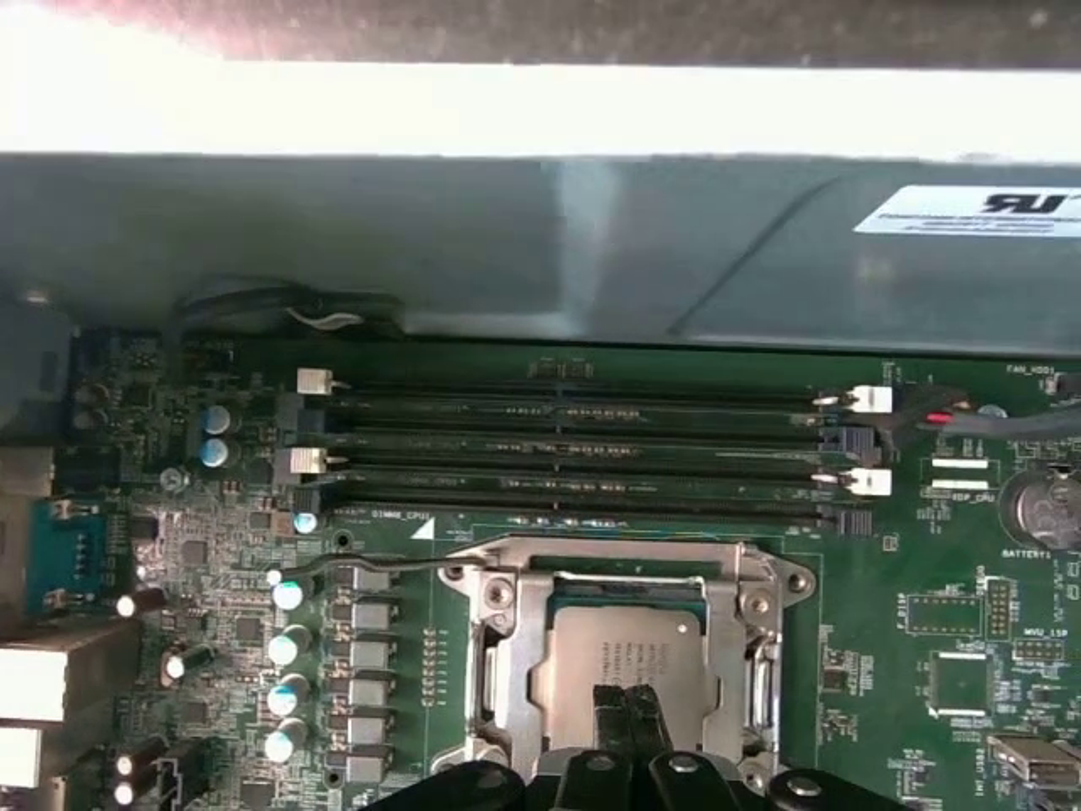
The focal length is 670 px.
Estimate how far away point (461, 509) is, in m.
0.186
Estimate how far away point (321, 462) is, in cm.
17.1
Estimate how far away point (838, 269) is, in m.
0.108
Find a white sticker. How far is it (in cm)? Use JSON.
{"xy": [921, 210], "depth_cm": 7.9}
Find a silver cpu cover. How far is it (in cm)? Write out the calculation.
Location: (571, 615)
Endpoints: (471, 654), (780, 665)
Span in the image = √((780 - 471)² + (665 - 654)²) = 309 px
Actual span ≈ 8.2 cm
Depth = focal length × actual span / span in the image = 670 × 8.2 / 309 = 17.8 cm
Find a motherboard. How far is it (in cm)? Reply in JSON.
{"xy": [380, 556], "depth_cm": 18.7}
